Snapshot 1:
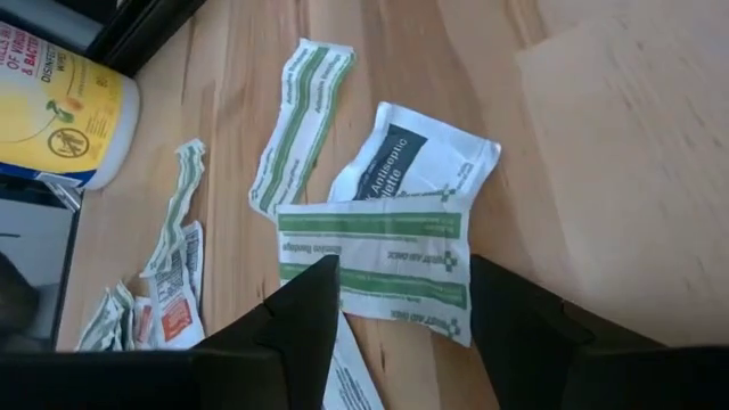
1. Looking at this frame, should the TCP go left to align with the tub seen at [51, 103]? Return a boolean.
True
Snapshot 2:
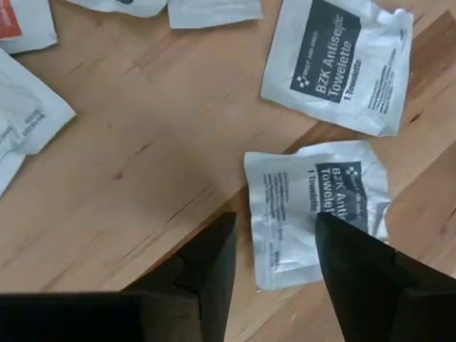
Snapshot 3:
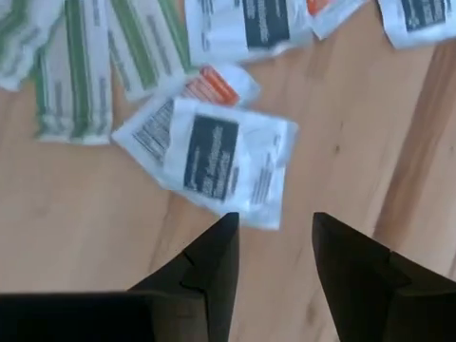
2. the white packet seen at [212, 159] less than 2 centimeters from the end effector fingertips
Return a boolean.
False
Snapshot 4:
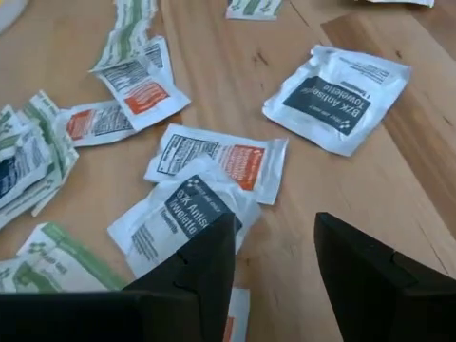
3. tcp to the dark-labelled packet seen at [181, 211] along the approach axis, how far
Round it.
2 centimeters.
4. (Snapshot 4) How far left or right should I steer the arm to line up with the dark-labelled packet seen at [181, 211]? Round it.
Left by 4 centimeters.
